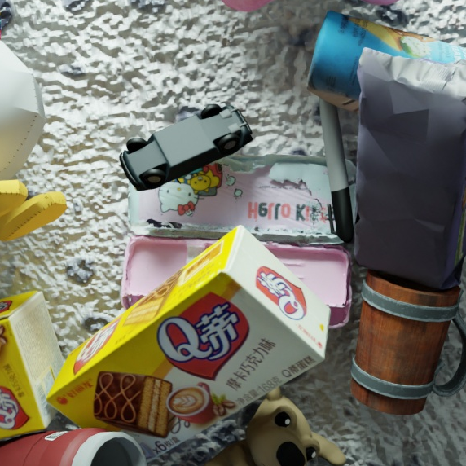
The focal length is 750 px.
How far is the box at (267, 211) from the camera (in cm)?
66.0
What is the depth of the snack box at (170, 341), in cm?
61.9
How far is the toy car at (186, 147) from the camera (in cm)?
63.0
